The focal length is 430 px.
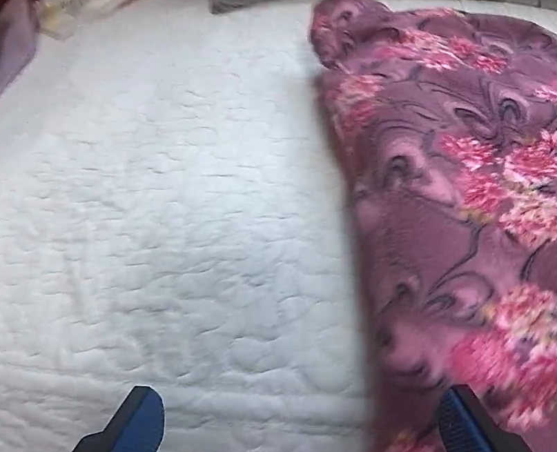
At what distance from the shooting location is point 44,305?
207 millimetres

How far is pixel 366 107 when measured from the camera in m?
0.21

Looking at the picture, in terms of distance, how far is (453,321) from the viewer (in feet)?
0.46

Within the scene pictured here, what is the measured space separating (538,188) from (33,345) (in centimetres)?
26.0

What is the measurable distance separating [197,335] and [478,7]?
1.250 ft

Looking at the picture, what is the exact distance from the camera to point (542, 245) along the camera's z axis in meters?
0.15

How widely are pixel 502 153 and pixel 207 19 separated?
0.33m

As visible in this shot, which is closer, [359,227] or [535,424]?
[535,424]

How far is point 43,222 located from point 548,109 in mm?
303

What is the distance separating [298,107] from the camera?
0.880 ft

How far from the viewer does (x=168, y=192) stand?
0.781 feet

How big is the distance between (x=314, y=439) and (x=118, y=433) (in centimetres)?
9.4

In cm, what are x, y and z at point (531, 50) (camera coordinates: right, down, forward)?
(16.0, -12.1, 22.4)

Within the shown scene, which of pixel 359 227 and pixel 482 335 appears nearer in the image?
pixel 482 335

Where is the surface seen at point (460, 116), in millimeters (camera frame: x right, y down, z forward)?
(87, -55, 188)

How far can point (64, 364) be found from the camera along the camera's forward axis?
18.5cm

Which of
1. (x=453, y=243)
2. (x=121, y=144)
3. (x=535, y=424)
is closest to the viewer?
(x=535, y=424)

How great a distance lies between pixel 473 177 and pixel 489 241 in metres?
0.03

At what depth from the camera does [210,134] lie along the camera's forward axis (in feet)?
0.87

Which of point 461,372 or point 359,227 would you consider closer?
point 461,372

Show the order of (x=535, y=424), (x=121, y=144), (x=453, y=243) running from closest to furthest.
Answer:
(x=535, y=424), (x=453, y=243), (x=121, y=144)

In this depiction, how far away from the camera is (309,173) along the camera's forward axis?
0.753ft

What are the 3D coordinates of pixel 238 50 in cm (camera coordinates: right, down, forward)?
(-3.5, -14.8, 33.3)
